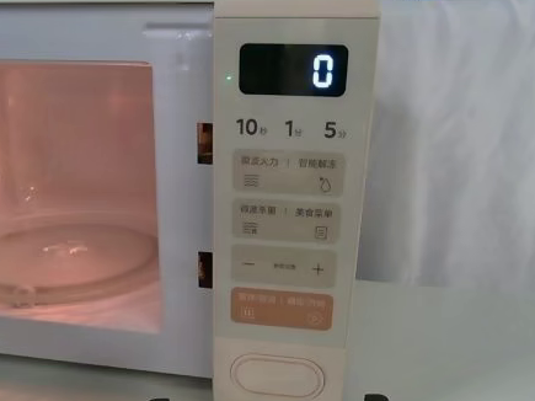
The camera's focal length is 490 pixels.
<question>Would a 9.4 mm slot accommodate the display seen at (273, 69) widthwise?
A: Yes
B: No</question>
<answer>B</answer>
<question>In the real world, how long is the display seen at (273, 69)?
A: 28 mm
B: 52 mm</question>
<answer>B</answer>
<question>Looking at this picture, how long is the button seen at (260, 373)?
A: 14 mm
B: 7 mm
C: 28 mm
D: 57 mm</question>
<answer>D</answer>
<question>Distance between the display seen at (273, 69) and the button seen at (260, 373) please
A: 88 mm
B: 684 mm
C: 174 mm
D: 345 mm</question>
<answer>C</answer>
